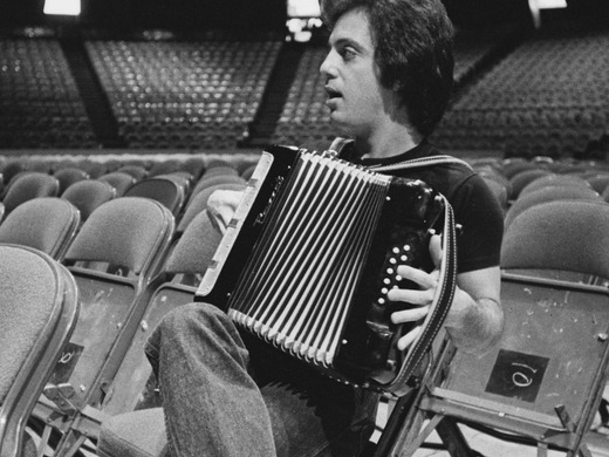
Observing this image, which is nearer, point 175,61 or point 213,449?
point 213,449

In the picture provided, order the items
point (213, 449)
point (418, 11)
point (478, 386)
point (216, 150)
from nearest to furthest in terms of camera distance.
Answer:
point (213, 449) → point (418, 11) → point (478, 386) → point (216, 150)

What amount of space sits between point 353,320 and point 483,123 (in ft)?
55.0

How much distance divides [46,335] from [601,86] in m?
17.5

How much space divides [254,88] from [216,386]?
2040 centimetres

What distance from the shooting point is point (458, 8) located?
74.5 ft

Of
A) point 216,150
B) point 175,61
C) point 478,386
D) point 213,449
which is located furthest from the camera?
point 175,61

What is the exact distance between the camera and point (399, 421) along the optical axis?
166 cm

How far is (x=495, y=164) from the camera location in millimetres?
8650

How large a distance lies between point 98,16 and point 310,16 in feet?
24.6

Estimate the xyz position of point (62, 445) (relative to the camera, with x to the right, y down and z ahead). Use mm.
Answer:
(-657, 590, 2227)

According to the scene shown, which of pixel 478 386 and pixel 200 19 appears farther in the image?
pixel 200 19

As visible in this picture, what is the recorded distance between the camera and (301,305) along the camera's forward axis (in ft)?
4.91

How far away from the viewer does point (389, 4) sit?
1643mm

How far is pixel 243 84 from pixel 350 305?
67.5 ft

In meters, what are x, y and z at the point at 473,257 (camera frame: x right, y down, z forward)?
(0.34, 0.06, 1.66)

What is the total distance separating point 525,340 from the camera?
255 cm

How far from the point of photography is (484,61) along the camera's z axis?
2131 centimetres

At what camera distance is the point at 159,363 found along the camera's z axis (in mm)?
1499

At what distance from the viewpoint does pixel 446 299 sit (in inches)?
56.3

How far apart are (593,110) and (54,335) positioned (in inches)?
642

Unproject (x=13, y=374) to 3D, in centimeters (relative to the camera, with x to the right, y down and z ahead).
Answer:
(-53, 26, 148)

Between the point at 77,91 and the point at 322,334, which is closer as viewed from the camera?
the point at 322,334
